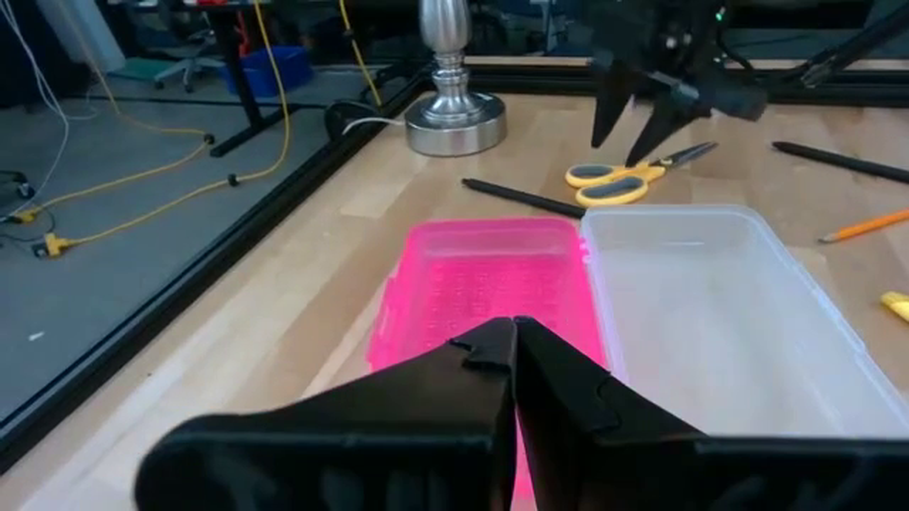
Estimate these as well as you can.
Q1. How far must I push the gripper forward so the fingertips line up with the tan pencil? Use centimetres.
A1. 26.5

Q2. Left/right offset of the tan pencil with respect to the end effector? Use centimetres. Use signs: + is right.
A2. +31.6

